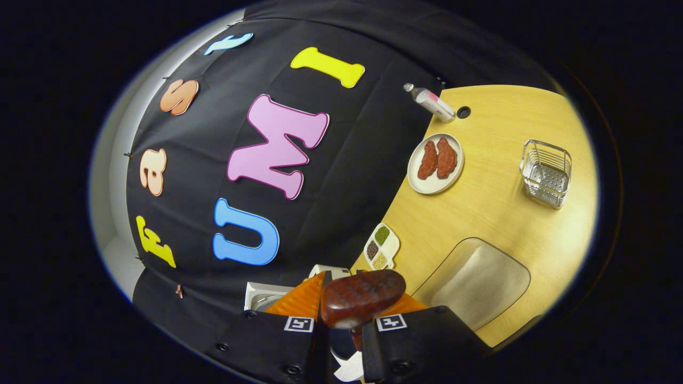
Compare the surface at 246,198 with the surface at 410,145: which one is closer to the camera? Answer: the surface at 246,198
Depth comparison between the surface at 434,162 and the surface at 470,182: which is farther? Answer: the surface at 434,162
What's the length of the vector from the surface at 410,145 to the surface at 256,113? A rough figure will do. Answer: 25 inches
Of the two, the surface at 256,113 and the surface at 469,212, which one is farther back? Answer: the surface at 256,113
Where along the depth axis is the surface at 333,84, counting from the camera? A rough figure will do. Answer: 21 inches
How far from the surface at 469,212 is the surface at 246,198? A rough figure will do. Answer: 28 inches
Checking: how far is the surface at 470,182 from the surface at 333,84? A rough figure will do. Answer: 24 inches
